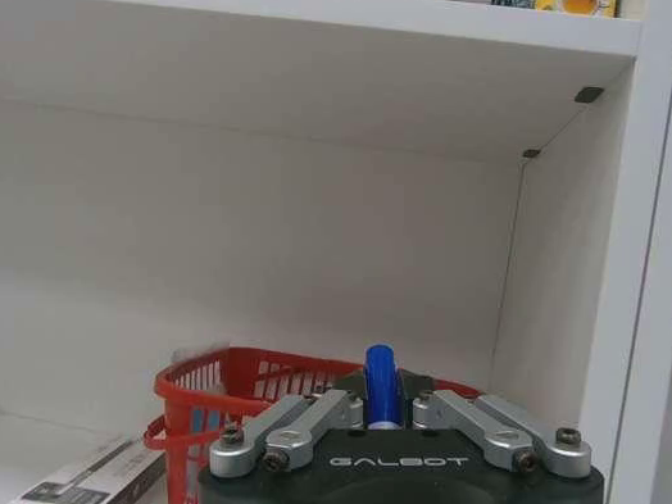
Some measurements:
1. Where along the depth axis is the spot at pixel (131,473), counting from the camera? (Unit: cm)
around 38.9 centimetres
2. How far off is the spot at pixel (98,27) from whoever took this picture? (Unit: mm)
around 310 millimetres
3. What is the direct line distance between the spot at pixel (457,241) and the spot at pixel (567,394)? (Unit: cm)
around 23.9 centimetres
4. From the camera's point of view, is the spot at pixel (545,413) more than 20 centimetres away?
yes
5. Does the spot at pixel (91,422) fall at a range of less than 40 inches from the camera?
yes
